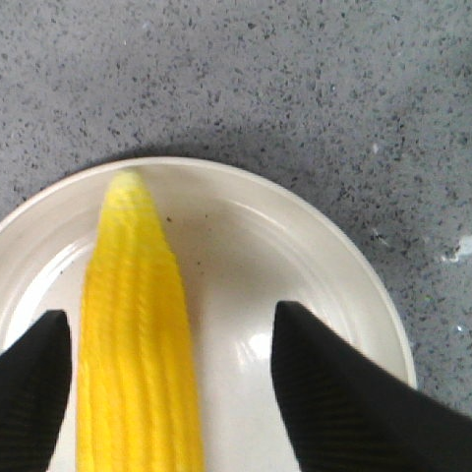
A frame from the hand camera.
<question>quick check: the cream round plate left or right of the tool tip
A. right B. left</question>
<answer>A.</answer>
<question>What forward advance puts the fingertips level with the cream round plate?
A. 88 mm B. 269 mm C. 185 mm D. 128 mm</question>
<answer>A.</answer>
